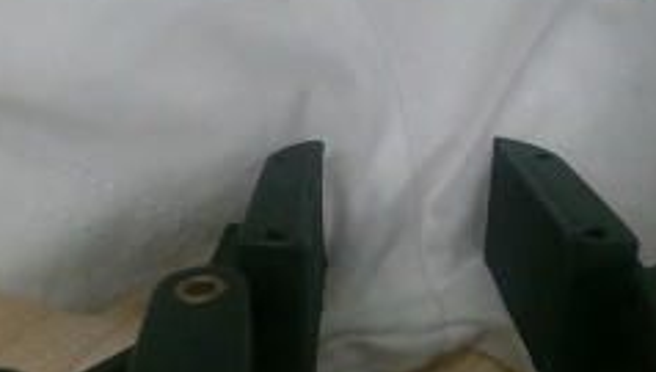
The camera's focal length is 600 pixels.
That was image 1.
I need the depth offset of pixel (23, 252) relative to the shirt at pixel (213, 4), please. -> Approx. -0.024 m.
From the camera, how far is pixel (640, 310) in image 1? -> Approx. 0.066 m.
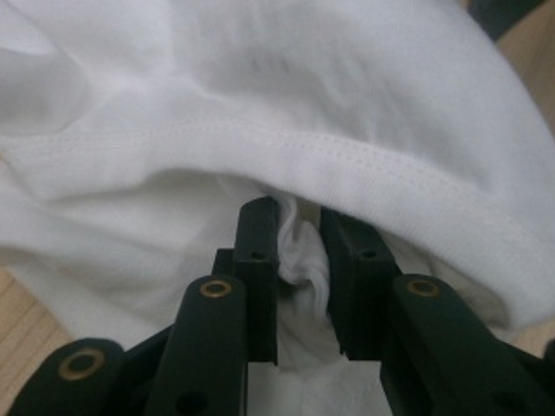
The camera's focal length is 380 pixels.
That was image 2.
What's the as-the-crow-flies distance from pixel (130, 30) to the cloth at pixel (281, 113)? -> Approx. 0.048 m.
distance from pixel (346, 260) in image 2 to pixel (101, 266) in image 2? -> Approx. 0.060 m.
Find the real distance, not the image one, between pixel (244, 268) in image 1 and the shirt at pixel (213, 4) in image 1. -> Approx. 0.060 m.
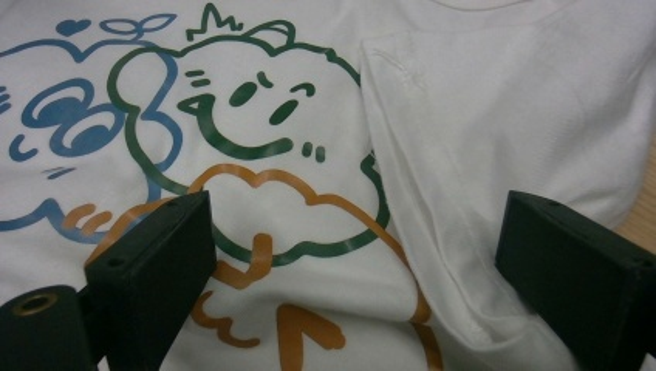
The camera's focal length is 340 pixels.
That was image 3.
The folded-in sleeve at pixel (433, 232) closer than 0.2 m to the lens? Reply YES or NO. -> YES.
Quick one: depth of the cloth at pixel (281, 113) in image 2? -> Approx. 0.095 m.
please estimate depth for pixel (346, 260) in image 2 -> Approx. 0.081 m.
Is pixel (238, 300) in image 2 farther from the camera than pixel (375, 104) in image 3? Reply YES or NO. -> NO.
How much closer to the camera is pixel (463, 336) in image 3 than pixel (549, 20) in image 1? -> 0.028 m.
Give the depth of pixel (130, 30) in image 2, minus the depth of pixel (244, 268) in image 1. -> 0.030 m.
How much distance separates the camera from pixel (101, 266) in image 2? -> Approx. 0.093 m.
